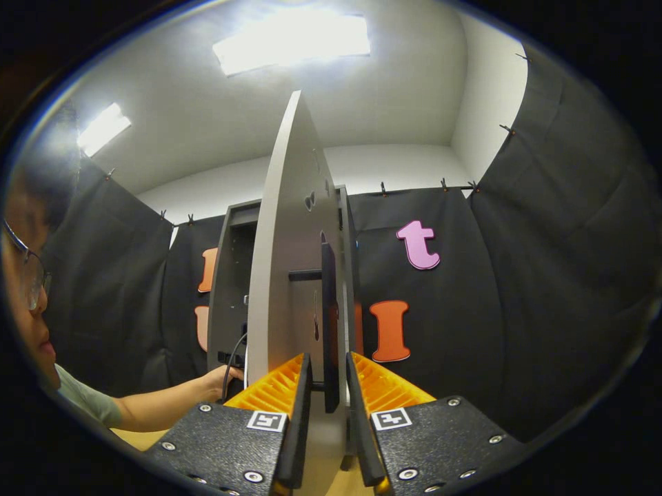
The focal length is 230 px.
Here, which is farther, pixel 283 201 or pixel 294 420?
pixel 283 201

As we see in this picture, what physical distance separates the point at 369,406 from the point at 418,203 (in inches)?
49.26

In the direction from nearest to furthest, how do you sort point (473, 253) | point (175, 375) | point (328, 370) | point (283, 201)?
point (328, 370), point (283, 201), point (175, 375), point (473, 253)

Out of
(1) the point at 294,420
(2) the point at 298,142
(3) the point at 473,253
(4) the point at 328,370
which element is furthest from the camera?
(3) the point at 473,253

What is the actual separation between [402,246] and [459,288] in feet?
1.191

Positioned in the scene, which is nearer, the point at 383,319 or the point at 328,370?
the point at 328,370

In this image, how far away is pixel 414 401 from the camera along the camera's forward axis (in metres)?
0.069

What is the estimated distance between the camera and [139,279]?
0.778 m

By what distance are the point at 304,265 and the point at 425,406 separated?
17.1 centimetres

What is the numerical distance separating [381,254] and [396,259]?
76mm

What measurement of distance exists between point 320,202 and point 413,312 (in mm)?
743

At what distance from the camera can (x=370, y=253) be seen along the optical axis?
1.065 metres

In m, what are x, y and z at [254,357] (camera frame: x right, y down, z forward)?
(-0.045, 0.073, 0.110)

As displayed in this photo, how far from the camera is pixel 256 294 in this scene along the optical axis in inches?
5.21

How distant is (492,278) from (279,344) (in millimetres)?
1054

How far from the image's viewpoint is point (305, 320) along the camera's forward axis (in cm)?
18.9

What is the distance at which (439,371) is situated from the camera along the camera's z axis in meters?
0.685

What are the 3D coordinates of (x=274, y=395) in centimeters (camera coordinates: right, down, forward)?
(-2.7, 8.2, 8.3)

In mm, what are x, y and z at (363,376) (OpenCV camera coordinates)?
(18, 80, 101)

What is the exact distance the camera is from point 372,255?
1.053 metres

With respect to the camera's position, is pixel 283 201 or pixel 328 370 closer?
pixel 328 370

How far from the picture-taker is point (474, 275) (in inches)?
34.08

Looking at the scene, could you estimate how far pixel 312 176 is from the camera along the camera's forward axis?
30.8cm
